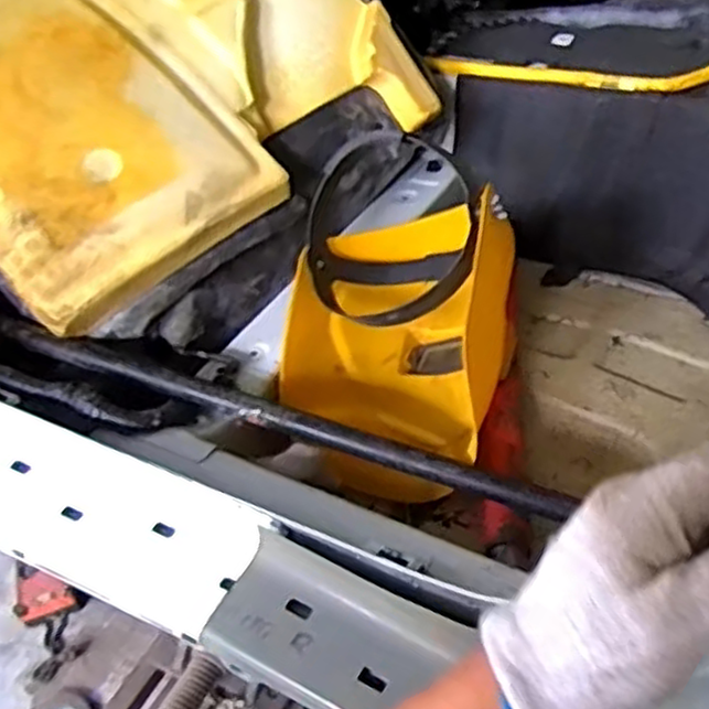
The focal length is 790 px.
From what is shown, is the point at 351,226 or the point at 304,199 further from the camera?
the point at 351,226

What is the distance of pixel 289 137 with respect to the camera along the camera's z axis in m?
0.907

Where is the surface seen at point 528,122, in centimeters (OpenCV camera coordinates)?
(22.4, -29.7, 99.9)

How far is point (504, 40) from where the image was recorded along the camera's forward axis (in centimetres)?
108.1

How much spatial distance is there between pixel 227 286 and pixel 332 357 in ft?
0.463

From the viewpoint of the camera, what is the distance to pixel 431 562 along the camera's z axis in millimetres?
580

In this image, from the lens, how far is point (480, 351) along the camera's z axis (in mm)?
674

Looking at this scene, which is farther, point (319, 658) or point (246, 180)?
point (246, 180)

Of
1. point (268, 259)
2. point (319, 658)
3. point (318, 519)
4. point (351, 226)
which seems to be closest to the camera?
point (319, 658)

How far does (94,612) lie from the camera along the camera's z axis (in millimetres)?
1167

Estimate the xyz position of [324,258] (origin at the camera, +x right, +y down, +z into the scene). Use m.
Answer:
(-0.030, -0.102, 0.860)

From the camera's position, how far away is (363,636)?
1.792 feet

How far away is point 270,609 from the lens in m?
0.572

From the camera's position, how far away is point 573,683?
272 millimetres

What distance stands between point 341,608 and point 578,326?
19.86 inches

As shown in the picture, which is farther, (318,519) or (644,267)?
(644,267)

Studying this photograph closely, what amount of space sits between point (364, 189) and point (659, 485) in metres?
0.757

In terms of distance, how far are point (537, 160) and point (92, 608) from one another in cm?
87.8

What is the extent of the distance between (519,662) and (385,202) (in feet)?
2.719

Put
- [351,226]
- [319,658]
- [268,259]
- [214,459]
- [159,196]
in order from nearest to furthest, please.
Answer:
[319,658]
[214,459]
[159,196]
[268,259]
[351,226]

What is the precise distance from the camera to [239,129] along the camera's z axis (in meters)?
0.830

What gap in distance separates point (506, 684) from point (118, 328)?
0.638 m

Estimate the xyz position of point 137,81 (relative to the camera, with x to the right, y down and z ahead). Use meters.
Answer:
(-0.218, -0.278, 0.847)
